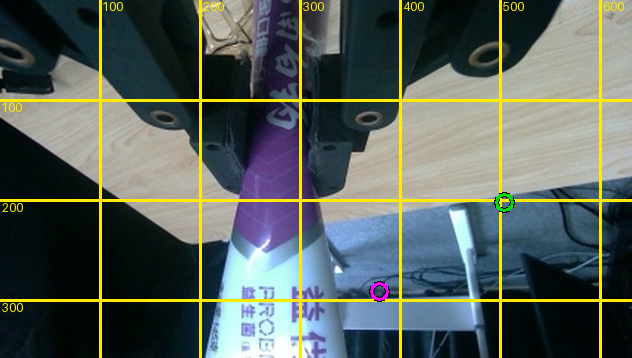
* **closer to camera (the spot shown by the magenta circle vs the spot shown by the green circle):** The spot shown by the green circle.
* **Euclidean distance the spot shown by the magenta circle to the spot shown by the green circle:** 1112 millimetres.
